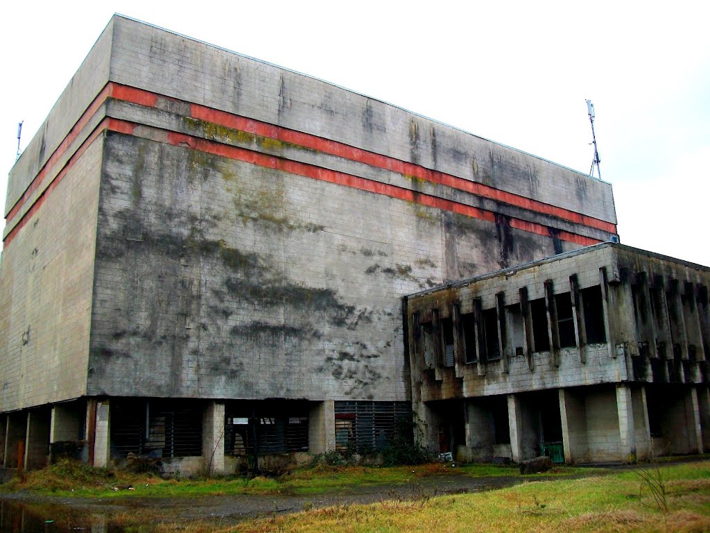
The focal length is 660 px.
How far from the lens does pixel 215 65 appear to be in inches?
1150

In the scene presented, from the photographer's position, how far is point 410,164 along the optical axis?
34.7m

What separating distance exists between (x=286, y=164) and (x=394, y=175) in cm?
627

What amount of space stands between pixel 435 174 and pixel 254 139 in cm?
1073

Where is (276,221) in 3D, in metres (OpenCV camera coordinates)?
(-3.47, -2.02, 29.52)

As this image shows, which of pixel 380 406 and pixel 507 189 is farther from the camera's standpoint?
pixel 507 189

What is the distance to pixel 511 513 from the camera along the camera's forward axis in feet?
39.5

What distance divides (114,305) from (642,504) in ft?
64.4

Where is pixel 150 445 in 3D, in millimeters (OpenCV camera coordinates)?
(-7845, 6836, 25438)

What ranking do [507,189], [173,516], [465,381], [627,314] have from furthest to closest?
1. [507,189]
2. [465,381]
3. [627,314]
4. [173,516]

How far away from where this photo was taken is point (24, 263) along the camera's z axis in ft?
112

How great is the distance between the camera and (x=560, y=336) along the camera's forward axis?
27.5m

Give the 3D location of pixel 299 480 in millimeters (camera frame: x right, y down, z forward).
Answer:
(-1948, 7466, 23188)

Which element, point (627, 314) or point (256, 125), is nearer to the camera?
point (627, 314)

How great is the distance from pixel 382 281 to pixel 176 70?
1334 centimetres

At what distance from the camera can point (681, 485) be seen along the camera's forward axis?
12.9 m

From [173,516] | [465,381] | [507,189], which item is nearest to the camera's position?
[173,516]

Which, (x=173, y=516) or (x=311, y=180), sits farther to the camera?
(x=311, y=180)

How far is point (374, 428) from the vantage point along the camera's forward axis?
30.7 meters

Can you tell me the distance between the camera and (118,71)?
2662 centimetres

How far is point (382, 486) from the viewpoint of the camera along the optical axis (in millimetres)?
21016

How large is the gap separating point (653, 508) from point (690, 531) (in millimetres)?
1863

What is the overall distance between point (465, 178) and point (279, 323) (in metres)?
14.5
